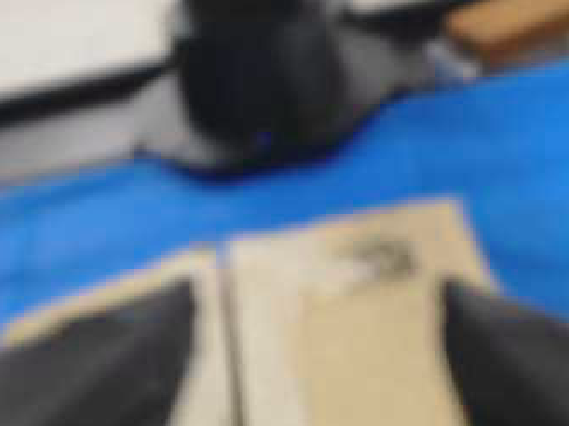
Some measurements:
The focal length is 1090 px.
Q: Work out how far the spot at (554,40) is from the camera's viewpoint.
Options: 237 centimeters | 83 centimeters | 141 centimeters
A: 83 centimeters
Q: Work out how far the spot at (559,168) is from the camera's viewpoint.
Options: 68 centimeters | 163 centimeters | 106 centimeters | 253 centimeters
A: 68 centimeters
Q: Work out how far the spot at (273,228) is from the camera's viewpoint.
Options: 69 centimeters | 150 centimeters
A: 69 centimeters
Q: Work out how far the spot at (16,38) is from the camera's viewpoint.
Options: 402 centimeters | 129 centimeters | 227 centimeters
A: 402 centimeters
Q: Work out how far the spot at (103,242) is from the camera's viewpoint.
Options: 49 centimeters | 32 centimeters | 73 centimeters | 111 centimeters
A: 73 centimeters
Q: Work out how far the spot at (271,308) is from the camera's viewpoint.
Options: 23 centimeters | 44 centimeters
A: 44 centimeters
Q: What's the depth of the spot at (115,177) in this frame?
Options: 80 centimeters | 52 centimeters | 124 centimeters | 34 centimeters
A: 80 centimeters
Q: Roughly how far is the spot at (559,168) from the spot at (16,38) in the actual scene?
Options: 358 centimeters | 203 centimeters
A: 358 centimeters
